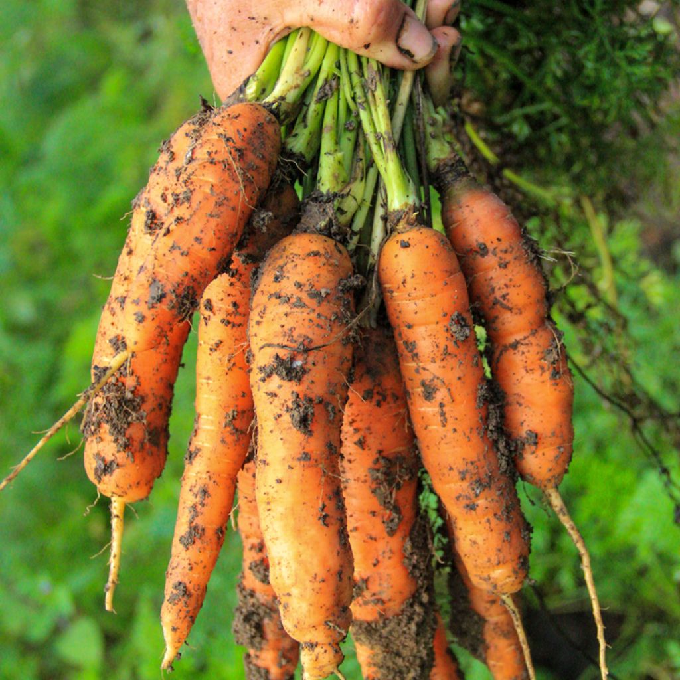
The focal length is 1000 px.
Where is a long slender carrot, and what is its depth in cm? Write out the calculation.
Location: (168, 291)
Edges: (107, 604), (232, 108)
Apparent size = sqrt((232 - 107)^2 + (604 - 108)^2) = 512 px
Physical size ≈ 18.7 cm
Distance = focal length * physical size / apparent size = 1000 * 18.7 / 512 = 36.5 cm
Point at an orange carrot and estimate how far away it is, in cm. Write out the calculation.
Location: (516, 342)
Edges: (459, 163), (606, 673)
Apparent size = sqrt((606 - 459)^2 + (673 - 163)^2) = 531 px
Physical size ≈ 20.5 cm
Distance = focal length * physical size / apparent size = 1000 * 20.5 / 531 = 38.6 cm
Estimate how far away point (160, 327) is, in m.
0.363
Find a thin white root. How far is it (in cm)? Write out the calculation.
Location: (115, 550)
Edges: (109, 610), (119, 499)
Apparent size = sqrt((119 - 109)^2 + (610 - 499)^2) = 111 px
Physical size ≈ 4.5 cm
Distance = focal length * physical size / apparent size = 1000 * 4.5 / 111 = 40.5 cm
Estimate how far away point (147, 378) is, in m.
0.390
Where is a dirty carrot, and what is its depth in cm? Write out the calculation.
Location: (441, 365)
Edges: (356, 59), (503, 594)
Apparent size = sqrt((503 - 356)^2 + (594 - 59)^2) = 555 px
Physical size ≈ 20.7 cm
Distance = focal length * physical size / apparent size = 1000 * 20.7 / 555 = 37.3 cm
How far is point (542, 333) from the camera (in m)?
0.386
